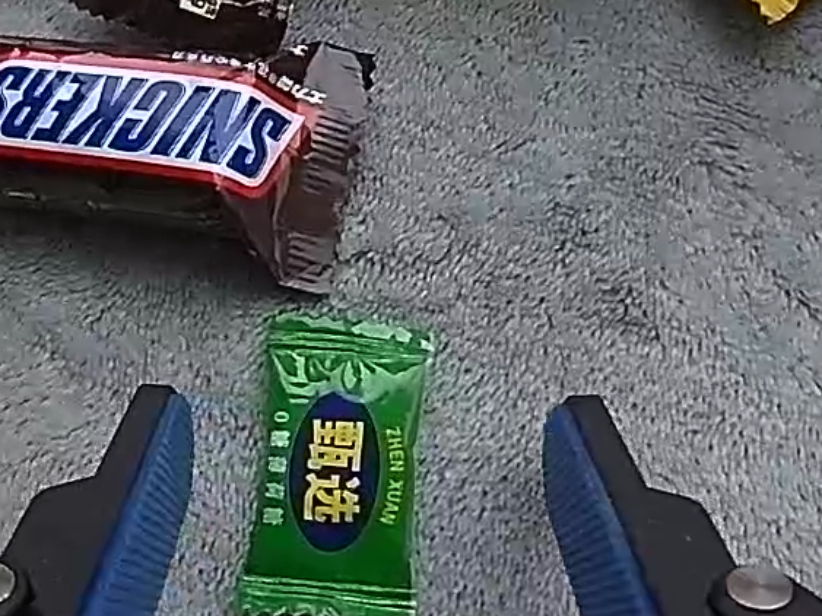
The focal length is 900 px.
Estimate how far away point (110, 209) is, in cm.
14.1
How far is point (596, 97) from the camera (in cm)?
15.2
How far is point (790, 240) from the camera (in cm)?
13.8
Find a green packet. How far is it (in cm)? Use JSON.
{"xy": [340, 386], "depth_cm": 13.1}
